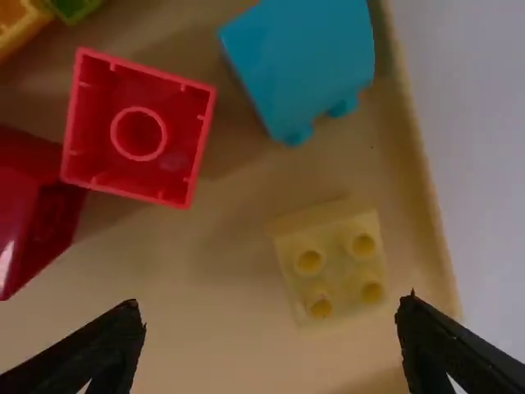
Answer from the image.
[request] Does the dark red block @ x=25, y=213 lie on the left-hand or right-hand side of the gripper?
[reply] left
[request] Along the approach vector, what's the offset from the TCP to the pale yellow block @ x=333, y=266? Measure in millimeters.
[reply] 10
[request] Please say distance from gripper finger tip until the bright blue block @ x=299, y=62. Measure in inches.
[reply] 2.7
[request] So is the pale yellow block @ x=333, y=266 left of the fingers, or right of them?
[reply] right
